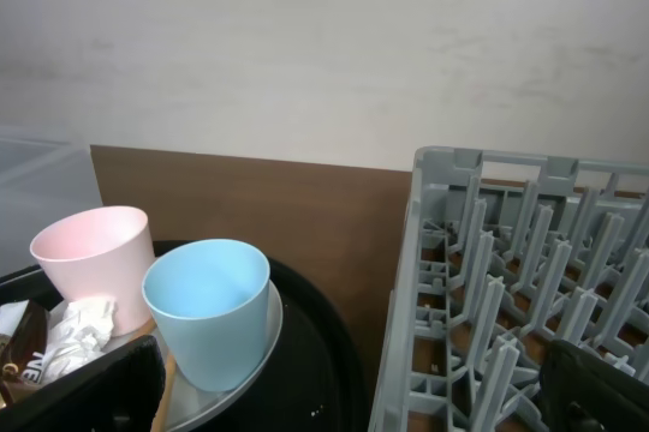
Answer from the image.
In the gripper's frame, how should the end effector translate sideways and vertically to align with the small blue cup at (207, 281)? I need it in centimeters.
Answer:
left 10.0 centimetres; down 8.7 centimetres
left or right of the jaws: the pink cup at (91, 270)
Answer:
left
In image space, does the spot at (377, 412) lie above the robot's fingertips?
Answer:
no
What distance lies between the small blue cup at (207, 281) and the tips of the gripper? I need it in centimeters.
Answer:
20.8 centimetres
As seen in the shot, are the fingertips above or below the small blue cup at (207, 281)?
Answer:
below
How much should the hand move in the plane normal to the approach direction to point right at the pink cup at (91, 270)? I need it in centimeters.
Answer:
left 17.5 centimetres; down 7.3 centimetres
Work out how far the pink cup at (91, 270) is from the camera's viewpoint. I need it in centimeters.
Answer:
26.4 centimetres
